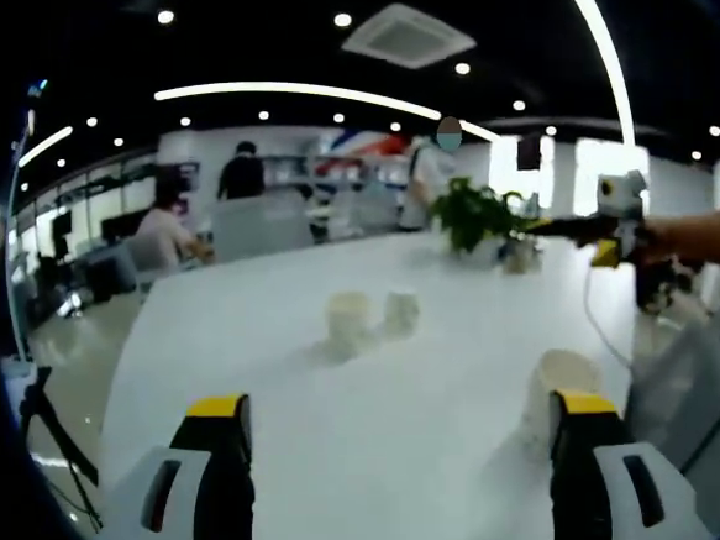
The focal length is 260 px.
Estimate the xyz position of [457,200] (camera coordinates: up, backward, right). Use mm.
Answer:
(229, -795, 312)

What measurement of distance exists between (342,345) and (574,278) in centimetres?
84.8

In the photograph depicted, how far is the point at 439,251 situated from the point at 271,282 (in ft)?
2.24

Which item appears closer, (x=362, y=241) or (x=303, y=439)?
(x=303, y=439)

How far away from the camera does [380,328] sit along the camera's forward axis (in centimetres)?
48.3

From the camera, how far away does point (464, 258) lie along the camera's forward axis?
93.0 centimetres

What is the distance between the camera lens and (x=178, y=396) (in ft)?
0.95

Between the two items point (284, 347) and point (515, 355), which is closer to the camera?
point (515, 355)

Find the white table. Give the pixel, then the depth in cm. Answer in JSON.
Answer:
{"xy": [250, 351], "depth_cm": 41.3}

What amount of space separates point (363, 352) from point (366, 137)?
5930mm

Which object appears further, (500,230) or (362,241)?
(362,241)

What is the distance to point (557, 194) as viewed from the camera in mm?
4076

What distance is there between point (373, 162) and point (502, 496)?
6.11m

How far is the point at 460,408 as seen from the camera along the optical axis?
0.28 meters

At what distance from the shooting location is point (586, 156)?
3.32 meters

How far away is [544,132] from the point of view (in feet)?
12.77

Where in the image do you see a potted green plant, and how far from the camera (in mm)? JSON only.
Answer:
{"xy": [472, 213], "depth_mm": 743}

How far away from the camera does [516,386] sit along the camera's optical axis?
0.961 feet

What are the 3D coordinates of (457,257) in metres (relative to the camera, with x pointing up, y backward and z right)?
(0.050, -0.972, 0.376)
